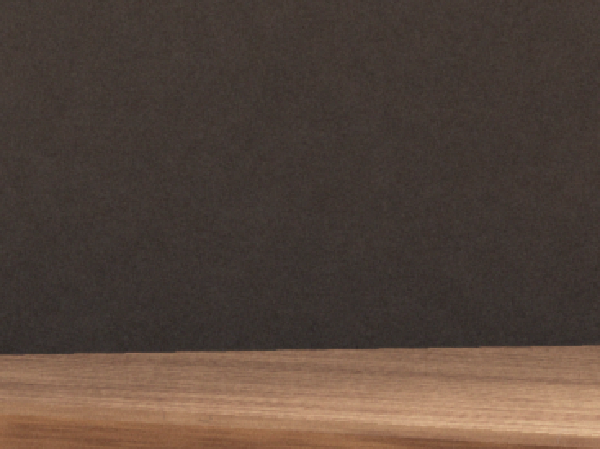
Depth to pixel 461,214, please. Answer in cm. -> Pixel 461,214 appears at a camera distance of 32.7 cm.
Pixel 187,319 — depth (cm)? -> In camera coordinates, pixel 187,319 has a depth of 30.3 cm.
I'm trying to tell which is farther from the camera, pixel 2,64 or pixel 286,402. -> Comparing pixel 2,64 with pixel 286,402, the object at greater depth is pixel 2,64.
